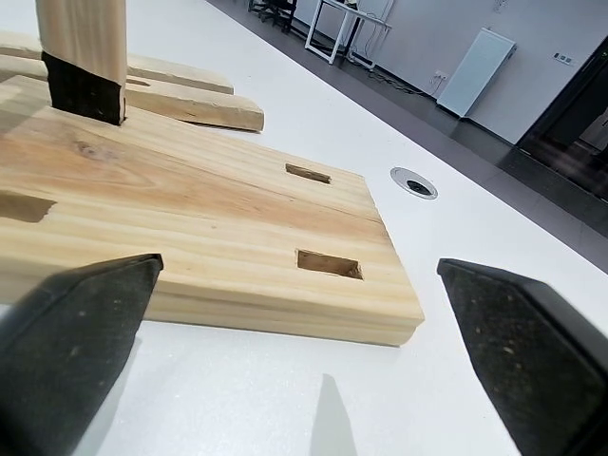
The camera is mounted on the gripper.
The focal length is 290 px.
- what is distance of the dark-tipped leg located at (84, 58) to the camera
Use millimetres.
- 142 millimetres
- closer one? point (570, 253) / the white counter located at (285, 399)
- The white counter located at (285, 399)
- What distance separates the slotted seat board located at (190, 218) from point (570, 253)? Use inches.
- 16.9 inches
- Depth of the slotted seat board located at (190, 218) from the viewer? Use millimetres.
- 131 millimetres
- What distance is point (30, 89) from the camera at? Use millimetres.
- 160 millimetres
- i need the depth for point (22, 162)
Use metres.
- 0.120 metres
